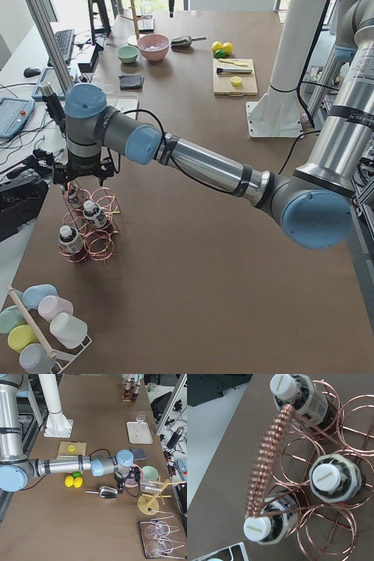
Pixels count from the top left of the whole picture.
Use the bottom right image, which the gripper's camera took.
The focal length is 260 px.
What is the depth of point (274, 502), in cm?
40.9
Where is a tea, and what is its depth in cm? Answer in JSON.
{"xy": [332, 478], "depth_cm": 30.2}
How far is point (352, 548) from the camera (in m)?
0.48
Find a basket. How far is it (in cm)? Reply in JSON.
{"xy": [365, 437], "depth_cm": 49.7}
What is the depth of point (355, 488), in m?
0.34
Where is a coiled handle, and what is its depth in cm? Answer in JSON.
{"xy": [267, 463], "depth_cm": 33.8}
